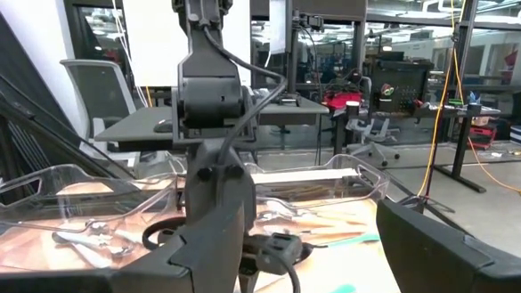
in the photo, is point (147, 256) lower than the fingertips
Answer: yes
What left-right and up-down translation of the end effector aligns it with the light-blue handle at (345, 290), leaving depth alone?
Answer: 65 millimetres right / 257 millimetres down
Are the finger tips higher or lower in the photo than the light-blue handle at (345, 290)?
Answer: higher
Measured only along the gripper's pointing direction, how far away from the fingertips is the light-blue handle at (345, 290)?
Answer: 215 millimetres
